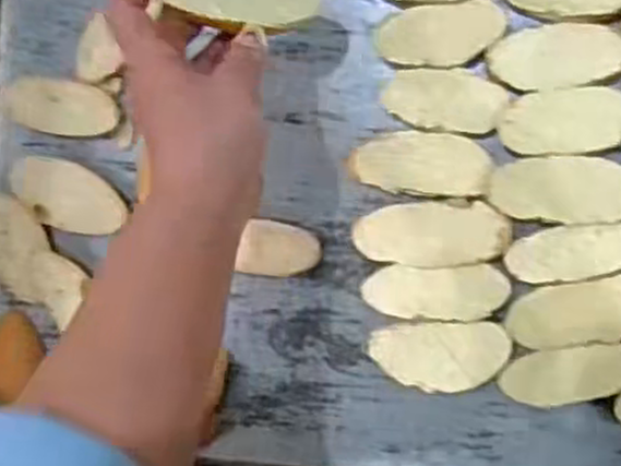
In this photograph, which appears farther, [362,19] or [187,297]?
[362,19]

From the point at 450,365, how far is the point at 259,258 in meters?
0.14

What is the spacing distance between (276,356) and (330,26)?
0.721 feet

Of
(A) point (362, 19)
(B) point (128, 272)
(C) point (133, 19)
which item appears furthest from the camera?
(A) point (362, 19)

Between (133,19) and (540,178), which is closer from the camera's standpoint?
(133,19)

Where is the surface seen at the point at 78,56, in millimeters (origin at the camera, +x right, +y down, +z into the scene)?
(-153, -117, 583)

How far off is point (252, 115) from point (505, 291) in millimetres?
201

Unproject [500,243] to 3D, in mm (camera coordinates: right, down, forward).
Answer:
(119, 7, 515)

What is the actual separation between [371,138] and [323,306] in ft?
0.38

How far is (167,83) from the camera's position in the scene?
411 mm

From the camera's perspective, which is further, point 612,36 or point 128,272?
point 612,36

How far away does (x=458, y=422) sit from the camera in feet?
1.79

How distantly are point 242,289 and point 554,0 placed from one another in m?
0.27

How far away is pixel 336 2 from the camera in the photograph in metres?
0.54

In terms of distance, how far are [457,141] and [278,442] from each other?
0.767 ft

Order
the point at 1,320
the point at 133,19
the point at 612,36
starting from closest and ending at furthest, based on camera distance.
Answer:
the point at 133,19
the point at 612,36
the point at 1,320

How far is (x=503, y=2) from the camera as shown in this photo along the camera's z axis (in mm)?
508

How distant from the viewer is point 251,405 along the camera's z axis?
1.875ft

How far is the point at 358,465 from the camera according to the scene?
56.2cm

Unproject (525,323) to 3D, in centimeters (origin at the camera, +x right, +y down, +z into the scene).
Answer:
(13.5, 5.7, 51.4)

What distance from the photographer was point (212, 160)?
1.310 feet

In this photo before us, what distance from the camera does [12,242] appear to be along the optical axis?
1.948 feet

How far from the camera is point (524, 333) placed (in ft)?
1.69
